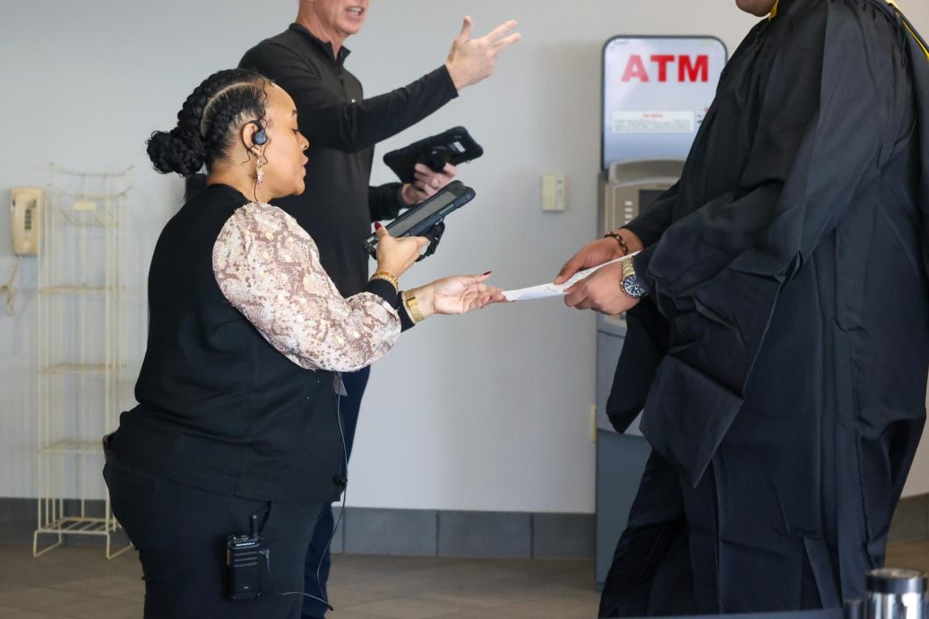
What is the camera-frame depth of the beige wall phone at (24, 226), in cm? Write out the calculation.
Edges: (26, 187), (26, 257)
True size across the line of sight ≈ 26.6 cm
Size in the image = 257 - 187 = 70 px
Focal length ≈ 1280 px
Depth = focal length × true size / size in the image = 1280 × 26.6 / 70 = 486.4 cm
